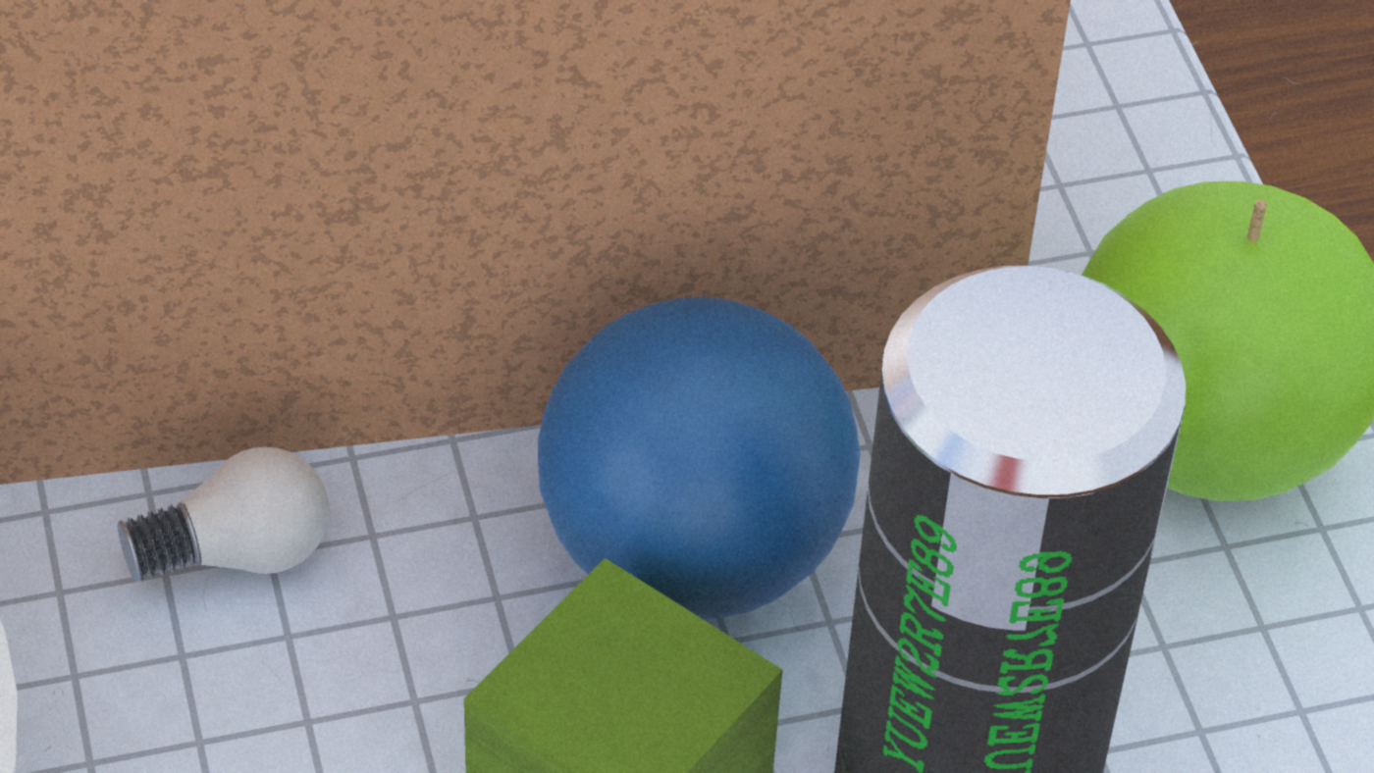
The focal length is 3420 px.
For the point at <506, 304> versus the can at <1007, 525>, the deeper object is the point at <506, 304>.
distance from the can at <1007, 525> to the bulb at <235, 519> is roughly 0.19 m
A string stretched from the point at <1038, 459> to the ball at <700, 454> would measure 0.11 m.
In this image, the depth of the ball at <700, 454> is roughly 0.67 m.
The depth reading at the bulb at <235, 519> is 0.71 m.
